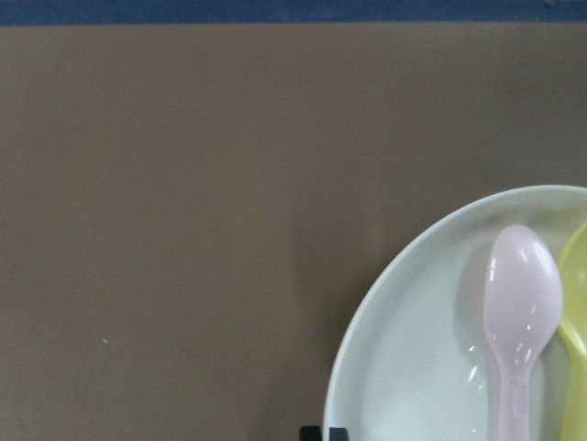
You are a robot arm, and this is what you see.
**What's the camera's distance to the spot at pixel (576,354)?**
Roughly 17 cm.

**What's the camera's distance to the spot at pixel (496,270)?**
Roughly 16 cm.

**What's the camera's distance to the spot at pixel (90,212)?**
Roughly 16 cm.

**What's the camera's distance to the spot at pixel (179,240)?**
Roughly 17 cm.

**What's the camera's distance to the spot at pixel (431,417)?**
Roughly 17 cm.

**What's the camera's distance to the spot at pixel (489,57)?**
Roughly 18 cm.

